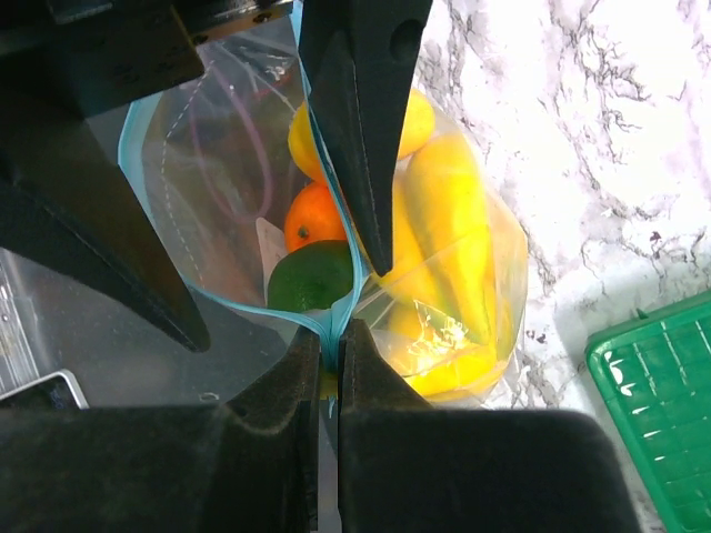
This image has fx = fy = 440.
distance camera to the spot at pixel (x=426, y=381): 20 centimetres
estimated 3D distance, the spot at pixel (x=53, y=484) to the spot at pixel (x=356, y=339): 9 centimetres
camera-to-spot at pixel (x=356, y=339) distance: 12 centimetres
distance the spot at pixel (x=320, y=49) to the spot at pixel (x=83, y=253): 7 centimetres
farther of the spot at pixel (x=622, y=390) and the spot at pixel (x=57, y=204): the spot at pixel (x=622, y=390)
